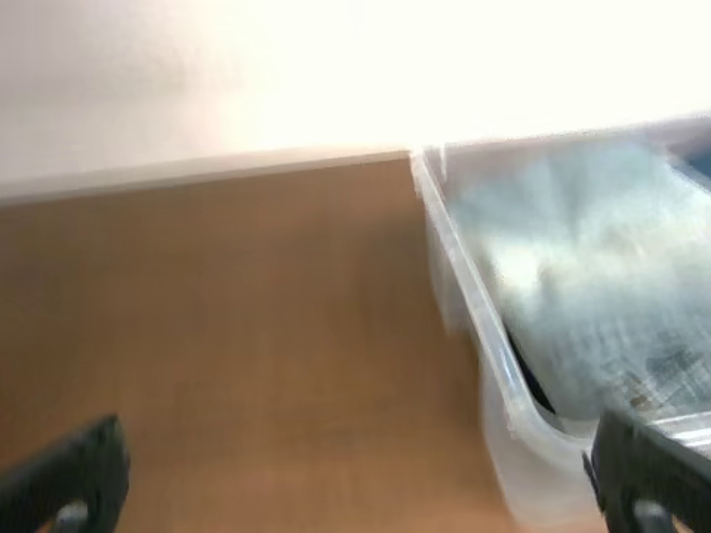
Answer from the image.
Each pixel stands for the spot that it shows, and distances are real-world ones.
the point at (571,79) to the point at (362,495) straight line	57.5 centimeters
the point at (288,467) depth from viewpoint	34.0 centimeters
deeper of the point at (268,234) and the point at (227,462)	the point at (268,234)
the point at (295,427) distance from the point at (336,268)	17.8 centimeters
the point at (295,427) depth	36.4 centimeters
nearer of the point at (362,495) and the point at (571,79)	the point at (362,495)
